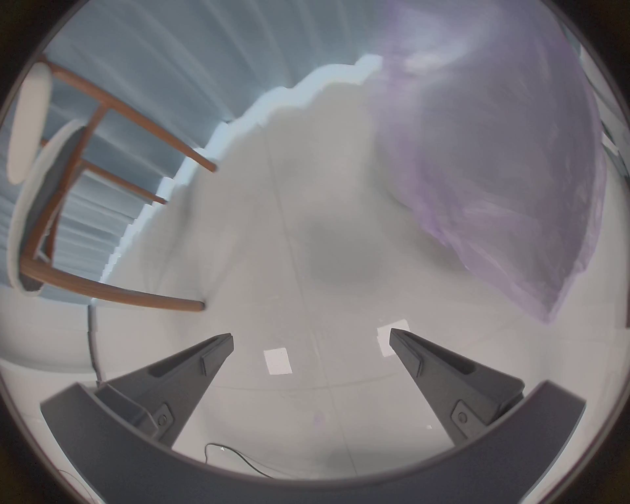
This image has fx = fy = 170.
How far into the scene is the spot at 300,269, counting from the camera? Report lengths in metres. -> Approximately 0.309 metres.
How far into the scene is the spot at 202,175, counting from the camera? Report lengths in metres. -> Approximately 0.500 metres.
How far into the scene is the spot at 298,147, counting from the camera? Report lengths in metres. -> Approximately 0.378 metres.
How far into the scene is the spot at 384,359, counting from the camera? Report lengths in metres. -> Approximately 0.230 metres.
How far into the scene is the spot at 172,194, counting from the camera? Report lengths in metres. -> Approximately 0.560 metres.
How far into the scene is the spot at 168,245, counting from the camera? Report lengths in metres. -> Approximately 0.484 metres.
